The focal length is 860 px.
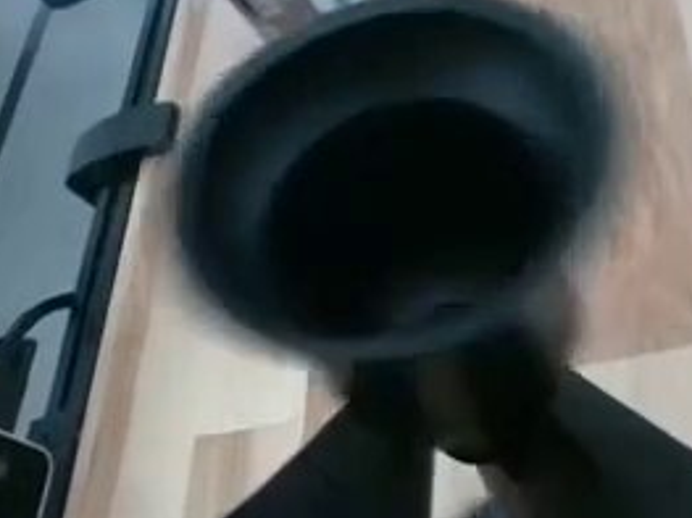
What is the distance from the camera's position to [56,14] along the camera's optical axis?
235.8cm

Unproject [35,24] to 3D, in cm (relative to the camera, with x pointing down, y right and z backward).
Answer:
(-65.2, -85.9, -239.9)

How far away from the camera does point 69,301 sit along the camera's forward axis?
357 millimetres

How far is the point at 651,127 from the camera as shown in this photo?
9.94 inches

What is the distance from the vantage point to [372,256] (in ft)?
0.282

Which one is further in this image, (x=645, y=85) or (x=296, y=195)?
(x=645, y=85)

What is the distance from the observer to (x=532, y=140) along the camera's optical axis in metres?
0.071

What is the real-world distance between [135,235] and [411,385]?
30.8 centimetres

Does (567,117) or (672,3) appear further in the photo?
(672,3)

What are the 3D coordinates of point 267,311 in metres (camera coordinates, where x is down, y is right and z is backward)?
(0.004, -0.006, -0.067)

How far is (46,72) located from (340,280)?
2.315 meters

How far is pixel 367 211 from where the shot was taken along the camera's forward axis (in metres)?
0.083

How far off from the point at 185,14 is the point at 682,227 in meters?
0.286

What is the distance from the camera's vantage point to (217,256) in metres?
0.067

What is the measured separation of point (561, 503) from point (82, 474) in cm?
25.9

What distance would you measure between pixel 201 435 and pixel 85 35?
83.12 inches

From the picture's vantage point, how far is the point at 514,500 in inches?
3.86

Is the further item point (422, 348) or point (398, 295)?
point (398, 295)

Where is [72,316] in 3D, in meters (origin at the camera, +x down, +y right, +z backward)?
(0.023, -0.110, -0.351)

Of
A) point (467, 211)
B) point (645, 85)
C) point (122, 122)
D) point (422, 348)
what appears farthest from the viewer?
point (122, 122)

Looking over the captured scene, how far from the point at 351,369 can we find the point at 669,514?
0.086ft

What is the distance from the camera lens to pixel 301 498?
0.068m

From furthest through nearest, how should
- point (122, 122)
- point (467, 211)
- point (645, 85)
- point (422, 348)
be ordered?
point (122, 122), point (645, 85), point (467, 211), point (422, 348)
